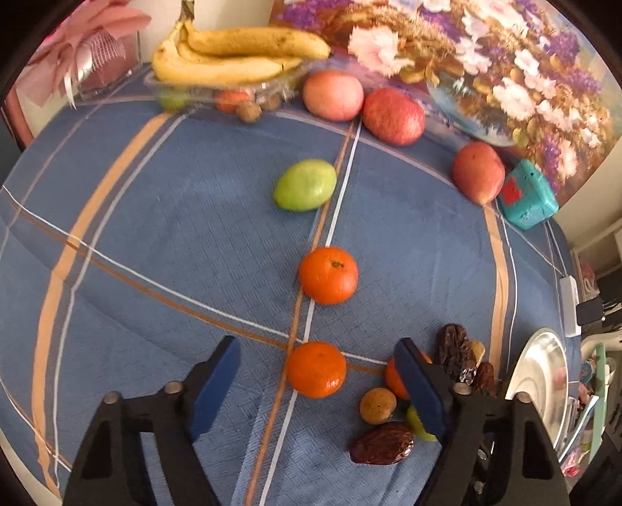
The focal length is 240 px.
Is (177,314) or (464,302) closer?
(177,314)

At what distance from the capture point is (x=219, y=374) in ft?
0.27

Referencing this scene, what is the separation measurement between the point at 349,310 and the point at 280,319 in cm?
5.1

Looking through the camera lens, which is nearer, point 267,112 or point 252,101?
point 252,101

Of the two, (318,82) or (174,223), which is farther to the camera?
(318,82)

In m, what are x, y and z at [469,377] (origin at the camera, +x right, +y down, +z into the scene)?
(0.123, 0.083, 0.148)

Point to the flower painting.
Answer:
(505, 70)

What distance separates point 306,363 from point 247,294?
2.54 inches

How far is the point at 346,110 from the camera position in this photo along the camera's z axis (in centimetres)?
22.7

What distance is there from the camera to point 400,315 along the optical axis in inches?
7.16

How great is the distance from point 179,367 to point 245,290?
0.07 m

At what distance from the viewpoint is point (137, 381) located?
4.81 inches

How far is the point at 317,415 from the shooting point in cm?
14.5

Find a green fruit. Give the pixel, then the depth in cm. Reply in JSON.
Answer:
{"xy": [305, 185], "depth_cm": 17.0}

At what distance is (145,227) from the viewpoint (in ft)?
0.52

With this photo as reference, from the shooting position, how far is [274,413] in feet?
0.46

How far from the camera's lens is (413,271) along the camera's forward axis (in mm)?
196

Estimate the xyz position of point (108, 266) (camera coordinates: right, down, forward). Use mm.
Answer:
(-168, -6, 141)

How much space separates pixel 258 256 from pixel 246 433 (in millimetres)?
128

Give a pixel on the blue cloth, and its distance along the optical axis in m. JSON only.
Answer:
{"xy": [155, 233], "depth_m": 0.160}
